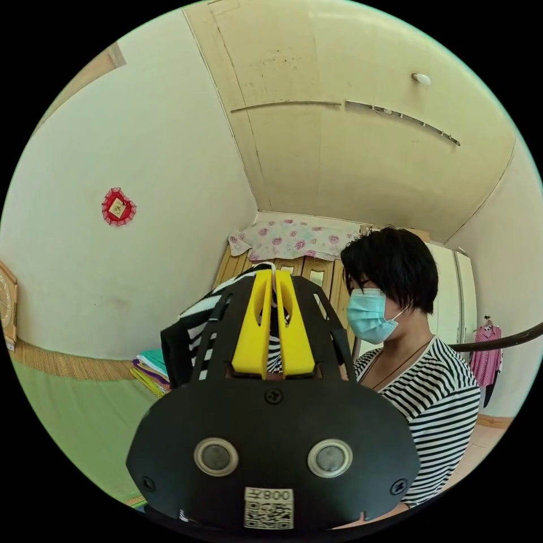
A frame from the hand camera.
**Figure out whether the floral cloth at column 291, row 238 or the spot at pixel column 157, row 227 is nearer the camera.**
The spot at pixel column 157, row 227

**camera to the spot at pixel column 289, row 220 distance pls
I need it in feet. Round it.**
8 feet

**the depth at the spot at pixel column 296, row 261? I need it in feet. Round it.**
7 feet

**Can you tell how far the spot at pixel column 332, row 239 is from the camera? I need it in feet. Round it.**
7 feet

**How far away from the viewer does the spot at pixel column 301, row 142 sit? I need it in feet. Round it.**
5 feet

